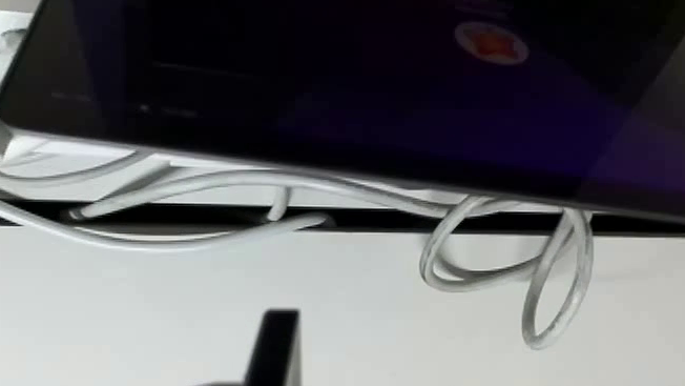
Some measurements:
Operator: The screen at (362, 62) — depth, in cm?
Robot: 25.7
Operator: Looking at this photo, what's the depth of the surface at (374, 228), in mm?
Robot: 492
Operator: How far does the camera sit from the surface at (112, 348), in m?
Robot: 0.534
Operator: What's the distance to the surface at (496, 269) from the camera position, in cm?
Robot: 51.2
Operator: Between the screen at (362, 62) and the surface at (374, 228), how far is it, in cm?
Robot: 24.4
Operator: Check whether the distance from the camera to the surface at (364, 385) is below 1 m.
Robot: yes
